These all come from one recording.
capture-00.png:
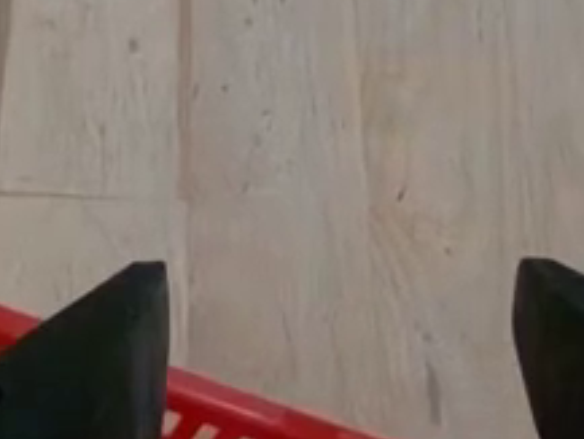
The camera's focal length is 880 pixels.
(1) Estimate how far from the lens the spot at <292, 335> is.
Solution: Approximately 211mm.
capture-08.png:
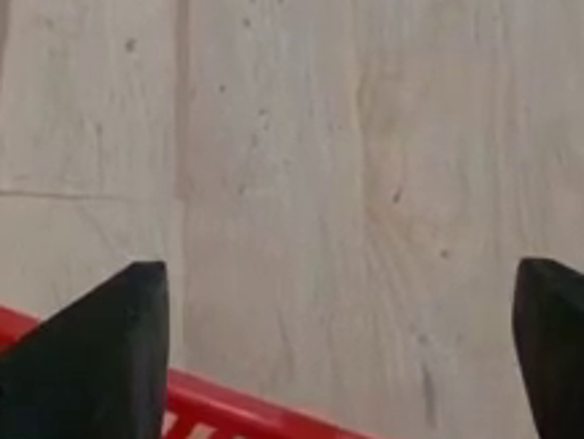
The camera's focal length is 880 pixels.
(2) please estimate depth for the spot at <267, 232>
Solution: Roughly 217mm.
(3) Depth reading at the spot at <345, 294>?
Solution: 217mm from the camera.
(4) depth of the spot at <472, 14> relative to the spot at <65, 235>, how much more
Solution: Just about 47mm.
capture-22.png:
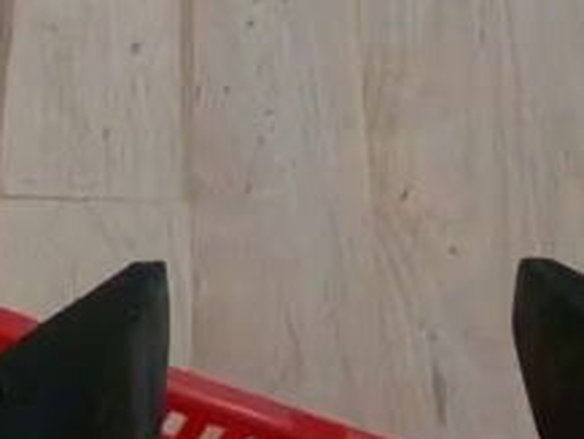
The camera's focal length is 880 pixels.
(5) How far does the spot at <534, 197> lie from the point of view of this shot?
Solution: Approximately 236mm.
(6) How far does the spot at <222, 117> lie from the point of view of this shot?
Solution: That's 224mm.
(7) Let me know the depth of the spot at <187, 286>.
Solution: It's roughly 208mm from the lens.
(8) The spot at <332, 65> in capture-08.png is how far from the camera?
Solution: The camera is 236mm from the spot at <332, 65> in capture-08.png.
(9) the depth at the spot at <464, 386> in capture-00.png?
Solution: That's 217mm.
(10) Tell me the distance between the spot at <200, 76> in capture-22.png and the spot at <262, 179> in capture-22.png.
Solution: Roughly 32mm.
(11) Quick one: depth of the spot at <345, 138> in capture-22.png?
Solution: 229mm or so.
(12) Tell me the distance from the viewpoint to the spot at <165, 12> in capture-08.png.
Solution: It's 230mm away.
